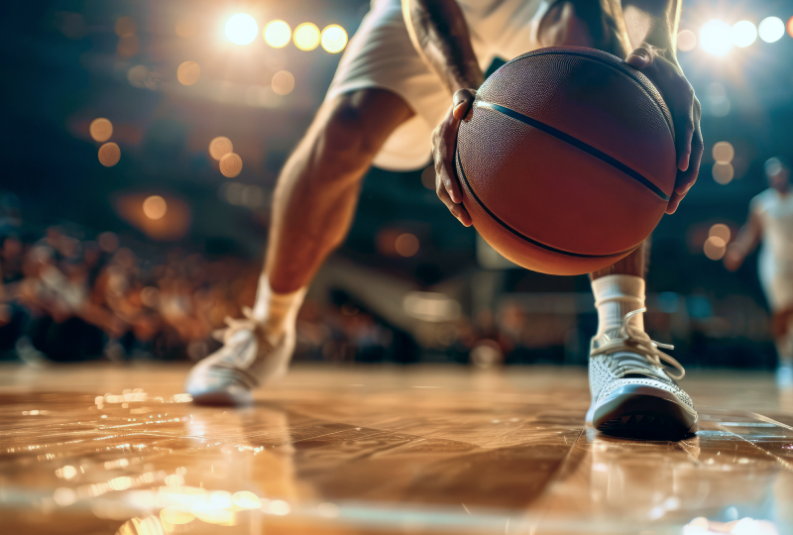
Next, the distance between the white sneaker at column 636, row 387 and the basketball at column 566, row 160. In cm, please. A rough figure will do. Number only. 25
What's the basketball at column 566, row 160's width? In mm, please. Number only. 239
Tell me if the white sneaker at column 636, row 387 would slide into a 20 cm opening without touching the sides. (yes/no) yes
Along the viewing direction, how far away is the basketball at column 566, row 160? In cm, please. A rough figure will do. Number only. 79
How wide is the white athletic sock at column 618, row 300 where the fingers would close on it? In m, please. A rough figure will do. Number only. 0.08
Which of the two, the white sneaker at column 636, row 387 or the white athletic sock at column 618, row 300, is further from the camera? white athletic sock
